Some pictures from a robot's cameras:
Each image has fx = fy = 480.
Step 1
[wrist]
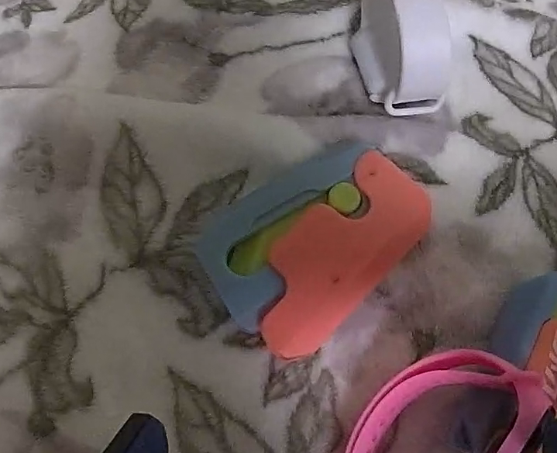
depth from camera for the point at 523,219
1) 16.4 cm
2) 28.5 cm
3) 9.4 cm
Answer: 1
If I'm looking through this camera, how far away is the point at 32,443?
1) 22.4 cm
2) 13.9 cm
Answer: 2
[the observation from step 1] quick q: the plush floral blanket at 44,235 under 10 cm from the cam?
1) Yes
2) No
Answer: 2
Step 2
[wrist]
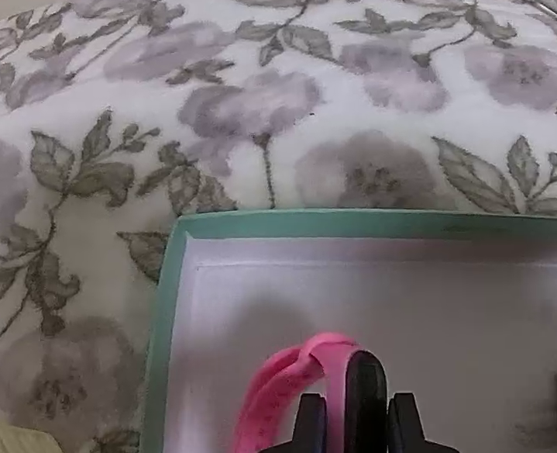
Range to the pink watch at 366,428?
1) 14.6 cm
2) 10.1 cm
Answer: 2
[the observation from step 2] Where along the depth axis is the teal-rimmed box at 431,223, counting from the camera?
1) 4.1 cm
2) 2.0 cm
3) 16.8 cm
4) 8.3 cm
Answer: 3
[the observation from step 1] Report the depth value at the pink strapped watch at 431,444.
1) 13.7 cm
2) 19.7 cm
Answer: 1
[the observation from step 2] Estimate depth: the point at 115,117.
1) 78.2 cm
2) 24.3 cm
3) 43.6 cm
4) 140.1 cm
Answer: 2
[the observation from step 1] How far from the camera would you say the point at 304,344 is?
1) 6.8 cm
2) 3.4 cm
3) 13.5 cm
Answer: 3
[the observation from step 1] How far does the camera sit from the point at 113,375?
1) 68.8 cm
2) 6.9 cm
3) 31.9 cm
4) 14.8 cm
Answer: 4
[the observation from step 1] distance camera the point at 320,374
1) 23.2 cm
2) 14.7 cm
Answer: 2
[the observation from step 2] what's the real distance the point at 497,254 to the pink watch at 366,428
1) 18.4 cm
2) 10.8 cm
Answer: 2
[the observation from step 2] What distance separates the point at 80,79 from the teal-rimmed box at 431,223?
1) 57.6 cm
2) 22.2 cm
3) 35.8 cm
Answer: 2
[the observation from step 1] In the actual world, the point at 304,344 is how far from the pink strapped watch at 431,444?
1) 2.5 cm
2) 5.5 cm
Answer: 2
